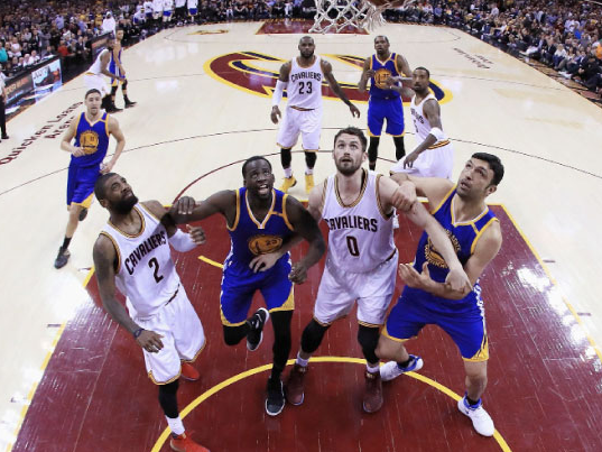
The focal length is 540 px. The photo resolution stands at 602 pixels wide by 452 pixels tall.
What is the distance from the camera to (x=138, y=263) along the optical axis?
334 centimetres

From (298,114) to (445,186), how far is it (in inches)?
143

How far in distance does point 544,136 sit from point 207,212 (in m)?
7.89

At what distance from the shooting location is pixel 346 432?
3.83m

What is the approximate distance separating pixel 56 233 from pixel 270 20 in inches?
698

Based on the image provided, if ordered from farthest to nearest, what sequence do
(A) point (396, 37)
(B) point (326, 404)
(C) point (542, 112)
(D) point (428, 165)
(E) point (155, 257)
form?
(A) point (396, 37) > (C) point (542, 112) > (D) point (428, 165) > (B) point (326, 404) > (E) point (155, 257)

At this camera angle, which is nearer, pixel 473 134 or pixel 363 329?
pixel 363 329

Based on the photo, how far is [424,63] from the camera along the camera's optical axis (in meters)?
14.7

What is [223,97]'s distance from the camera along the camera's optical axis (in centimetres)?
1171

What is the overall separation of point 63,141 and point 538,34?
640 inches

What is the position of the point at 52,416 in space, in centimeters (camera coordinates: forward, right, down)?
(402, -183, 140)

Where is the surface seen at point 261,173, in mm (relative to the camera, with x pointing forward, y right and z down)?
(3383, -246, -332)

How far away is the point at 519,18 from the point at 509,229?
51.9 feet

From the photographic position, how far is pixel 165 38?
1826 cm

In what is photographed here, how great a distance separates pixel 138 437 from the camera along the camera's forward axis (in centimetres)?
383

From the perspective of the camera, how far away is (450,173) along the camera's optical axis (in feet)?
19.0

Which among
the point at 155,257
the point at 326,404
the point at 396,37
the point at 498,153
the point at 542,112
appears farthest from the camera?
the point at 396,37

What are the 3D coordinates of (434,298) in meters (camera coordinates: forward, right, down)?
(3.53, 0.88, 0.48)

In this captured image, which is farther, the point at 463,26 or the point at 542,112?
the point at 463,26

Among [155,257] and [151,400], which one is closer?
[155,257]

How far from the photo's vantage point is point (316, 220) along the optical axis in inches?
147

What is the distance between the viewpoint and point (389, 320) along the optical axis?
3.74 metres

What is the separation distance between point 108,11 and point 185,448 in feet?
66.1
